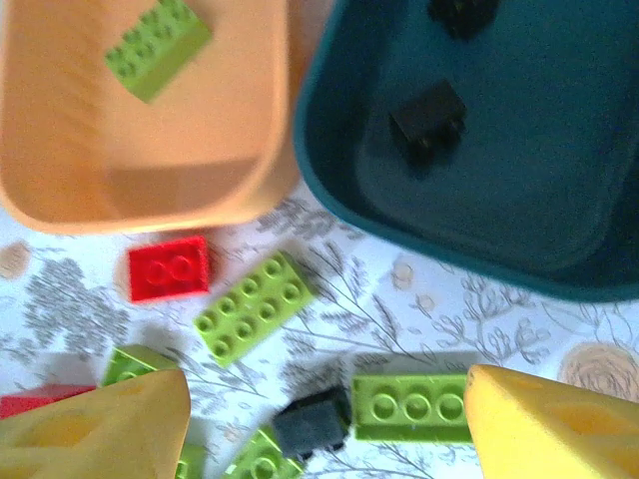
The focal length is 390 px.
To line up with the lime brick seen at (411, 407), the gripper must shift right.
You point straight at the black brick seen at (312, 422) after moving 0.6 centimeters to the left and 8.1 centimeters down.
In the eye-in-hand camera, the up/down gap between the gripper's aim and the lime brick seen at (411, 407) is 8.5 centimeters down.
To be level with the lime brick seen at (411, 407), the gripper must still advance 6.9 centimeters.
